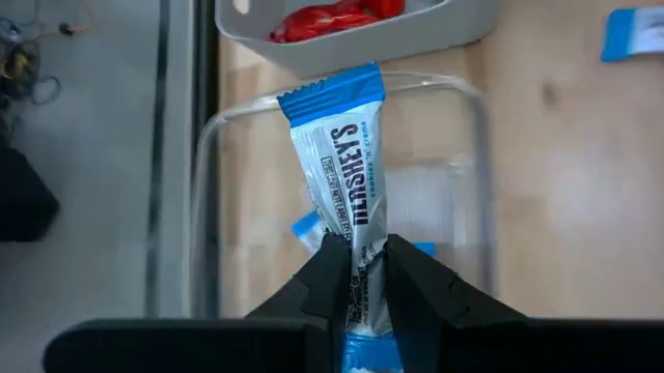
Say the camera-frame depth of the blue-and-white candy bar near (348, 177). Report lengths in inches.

3.9 inches

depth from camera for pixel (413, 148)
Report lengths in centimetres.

25.2 centimetres

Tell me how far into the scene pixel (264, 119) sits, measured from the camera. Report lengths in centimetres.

31.0 centimetres

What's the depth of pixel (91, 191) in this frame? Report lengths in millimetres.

1769 millimetres

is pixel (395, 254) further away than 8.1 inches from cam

No

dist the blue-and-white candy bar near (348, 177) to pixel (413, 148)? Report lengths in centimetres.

16.6 centimetres

